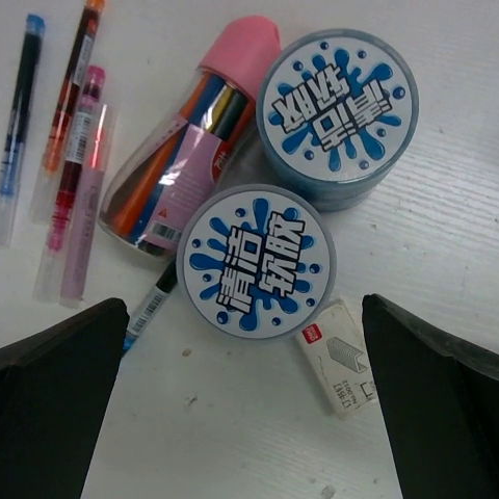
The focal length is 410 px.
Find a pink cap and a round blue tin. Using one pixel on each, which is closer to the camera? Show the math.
Pink cap: at (247, 47), depth ≈ 19.5 cm
Round blue tin: at (337, 108), depth ≈ 16.1 cm
Depths: 16.1 < 19.5
Closer: round blue tin
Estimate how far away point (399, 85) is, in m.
0.158
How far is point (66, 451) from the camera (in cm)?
10.2
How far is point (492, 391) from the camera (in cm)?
6.6
